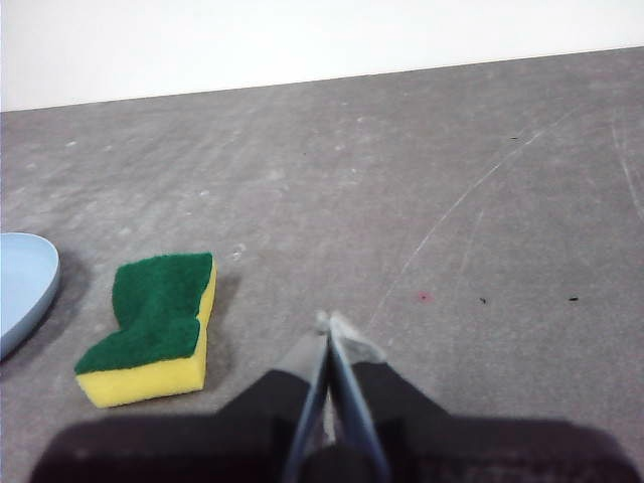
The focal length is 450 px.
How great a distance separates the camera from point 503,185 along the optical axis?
400mm

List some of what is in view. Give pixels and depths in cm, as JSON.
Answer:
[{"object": "sponge", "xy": [156, 326], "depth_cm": 26.0}]

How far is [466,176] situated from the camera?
42.3cm

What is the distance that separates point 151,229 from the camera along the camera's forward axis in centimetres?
42.6

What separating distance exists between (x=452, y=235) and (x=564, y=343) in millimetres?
119

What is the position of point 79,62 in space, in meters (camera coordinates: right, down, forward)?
(-0.438, -0.311, 0.798)

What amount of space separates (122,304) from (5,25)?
0.762m

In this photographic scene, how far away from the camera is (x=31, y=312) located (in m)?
0.311

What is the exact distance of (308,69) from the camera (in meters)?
0.747

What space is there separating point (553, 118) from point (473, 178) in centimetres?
15.9

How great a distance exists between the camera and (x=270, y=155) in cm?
53.0

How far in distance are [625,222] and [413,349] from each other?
196mm

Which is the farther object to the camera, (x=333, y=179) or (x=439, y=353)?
(x=333, y=179)

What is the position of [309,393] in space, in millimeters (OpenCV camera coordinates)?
(-4, 30, 90)

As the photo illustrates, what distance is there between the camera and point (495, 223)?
0.355m

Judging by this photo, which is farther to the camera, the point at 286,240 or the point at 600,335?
the point at 286,240

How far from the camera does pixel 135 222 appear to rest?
0.442 meters

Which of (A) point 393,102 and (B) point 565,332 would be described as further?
(A) point 393,102
